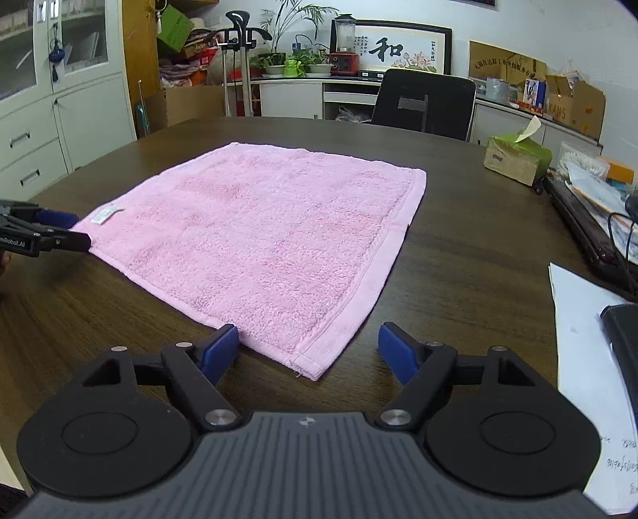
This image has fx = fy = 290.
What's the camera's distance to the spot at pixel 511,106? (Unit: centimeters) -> I'd say 114.7cm.
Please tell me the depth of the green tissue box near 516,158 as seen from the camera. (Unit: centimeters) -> Roughly 35.9cm.
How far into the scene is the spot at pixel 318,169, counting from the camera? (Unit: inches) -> Approximately 14.0in.
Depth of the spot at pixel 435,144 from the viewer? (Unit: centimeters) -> About 49.9cm.
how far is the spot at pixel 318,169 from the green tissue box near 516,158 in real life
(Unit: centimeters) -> roughly 31.4cm
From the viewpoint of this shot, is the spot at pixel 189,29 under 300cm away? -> yes
